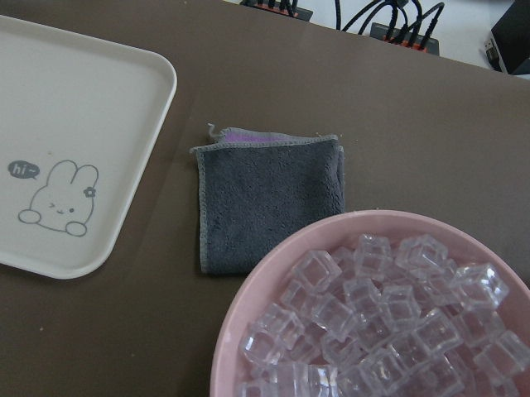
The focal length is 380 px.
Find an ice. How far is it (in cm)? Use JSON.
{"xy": [479, 287], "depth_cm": 23.4}
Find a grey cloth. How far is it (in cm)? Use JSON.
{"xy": [267, 184], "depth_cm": 33.5}
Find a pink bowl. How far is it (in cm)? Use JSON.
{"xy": [334, 231], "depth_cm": 25.0}
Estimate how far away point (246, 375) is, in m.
0.244
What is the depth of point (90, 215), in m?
0.326
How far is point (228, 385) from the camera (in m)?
0.231
